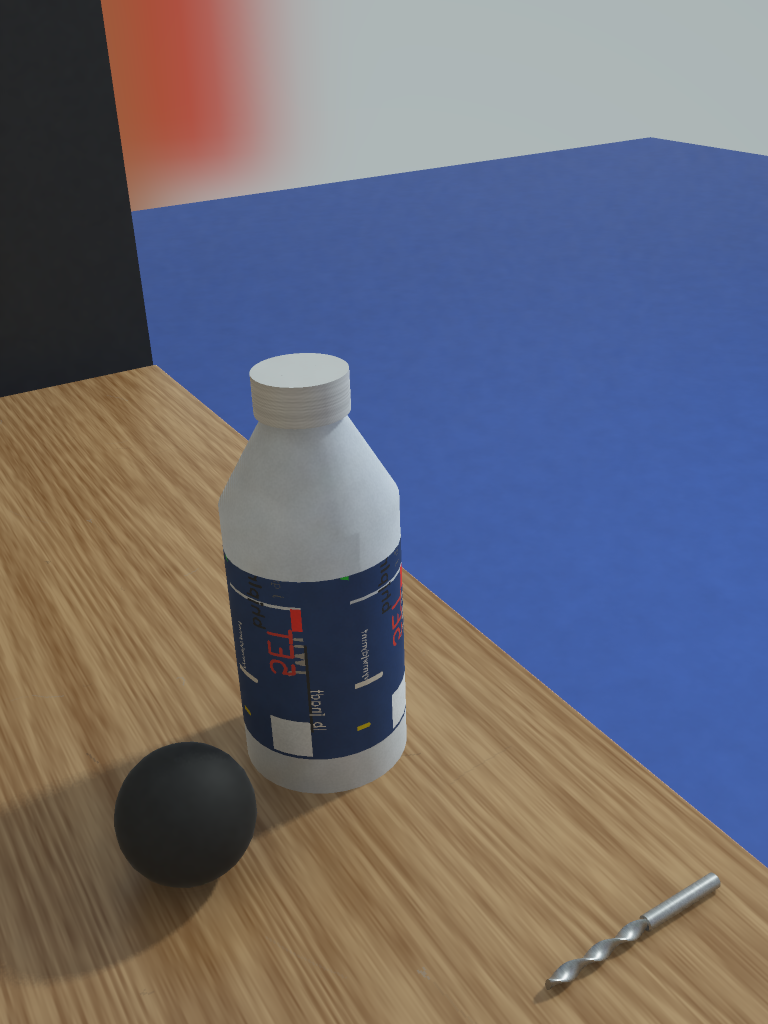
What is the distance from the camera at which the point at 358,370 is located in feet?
9.161

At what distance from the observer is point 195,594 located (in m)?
0.471

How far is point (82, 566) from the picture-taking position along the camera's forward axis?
49.7 centimetres

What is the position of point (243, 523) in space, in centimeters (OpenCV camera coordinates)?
(-4.2, 0.3, 31.6)

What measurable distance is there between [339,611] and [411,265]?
138.69 inches

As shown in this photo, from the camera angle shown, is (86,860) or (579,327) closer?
(86,860)

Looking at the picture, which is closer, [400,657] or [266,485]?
[266,485]

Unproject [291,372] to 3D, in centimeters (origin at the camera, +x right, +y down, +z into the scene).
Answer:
(-2.8, -4.2, 31.3)

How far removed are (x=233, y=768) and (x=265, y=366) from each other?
122 millimetres

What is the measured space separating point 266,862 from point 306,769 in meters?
0.034

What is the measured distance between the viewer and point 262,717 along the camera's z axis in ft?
1.146

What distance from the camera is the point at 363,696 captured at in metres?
0.342

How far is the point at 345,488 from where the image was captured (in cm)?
31.4

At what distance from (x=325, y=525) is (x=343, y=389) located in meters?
0.041

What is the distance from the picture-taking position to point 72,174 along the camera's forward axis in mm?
709

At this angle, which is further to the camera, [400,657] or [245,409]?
[245,409]

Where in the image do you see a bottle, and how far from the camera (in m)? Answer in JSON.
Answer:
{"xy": [315, 584], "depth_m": 0.317}

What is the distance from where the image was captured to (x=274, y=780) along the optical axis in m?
0.360
